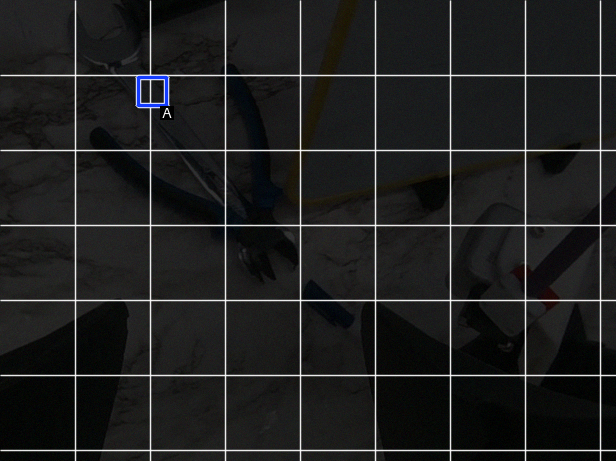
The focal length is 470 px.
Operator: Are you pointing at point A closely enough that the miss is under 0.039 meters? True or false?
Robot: false
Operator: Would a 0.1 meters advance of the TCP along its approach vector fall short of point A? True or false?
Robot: true
